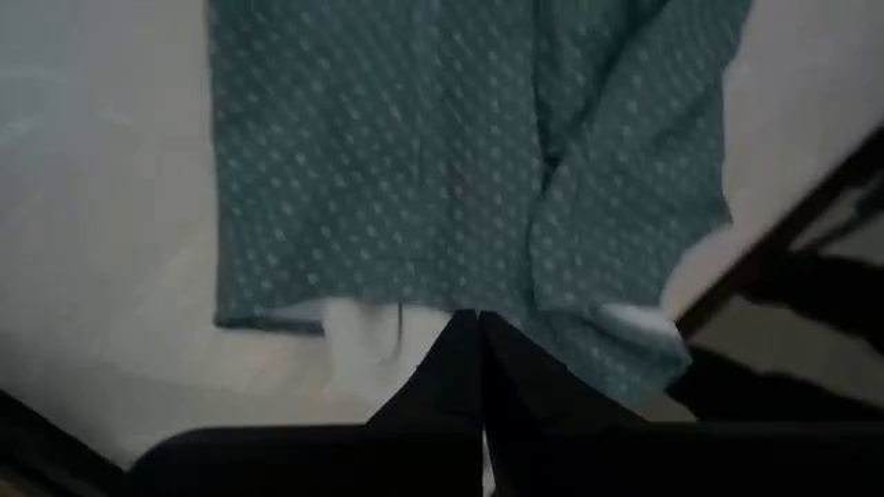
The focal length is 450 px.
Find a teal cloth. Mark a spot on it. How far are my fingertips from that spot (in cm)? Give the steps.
Where the fingertips would meet: pixel (487, 330), depth ~ 11.0 cm
Teal cloth: pixel (471, 149), depth ~ 20.8 cm
Forward = object depth - fingertip depth = 20.8 - 11.0 = 9.8 cm
Right of the fingertips ~ 0.2 cm
Down from the fingertips ~ -6.7 cm
Total distance = sqrt(forward**2 + right**2 + down**2) = sqrt(9.8**2 + 0.2**2 + (-6.7)**2) = 11.9 cm
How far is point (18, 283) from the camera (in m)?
0.194
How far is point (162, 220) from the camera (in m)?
0.198
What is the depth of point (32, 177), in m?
0.186
